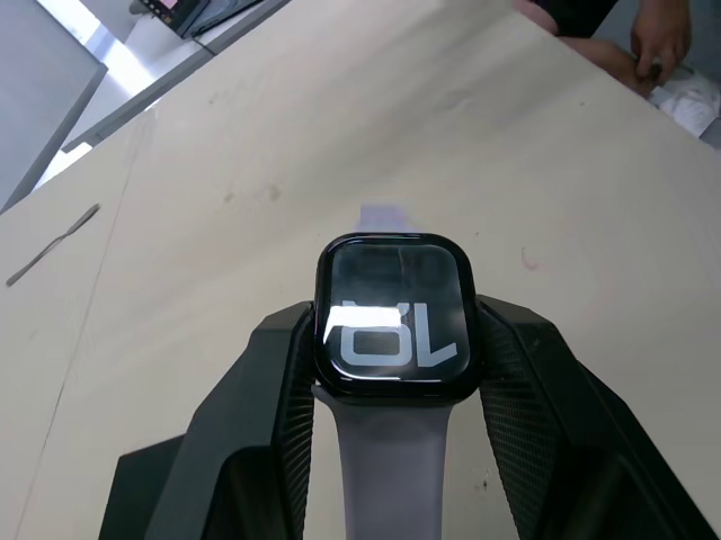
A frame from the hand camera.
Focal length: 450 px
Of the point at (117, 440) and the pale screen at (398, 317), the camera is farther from the point at (117, 440).
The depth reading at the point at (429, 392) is 79 millimetres.
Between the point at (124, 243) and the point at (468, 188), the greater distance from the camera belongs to the point at (124, 243).
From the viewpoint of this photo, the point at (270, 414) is 62 millimetres away.
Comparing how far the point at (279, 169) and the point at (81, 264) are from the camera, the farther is the point at (81, 264).
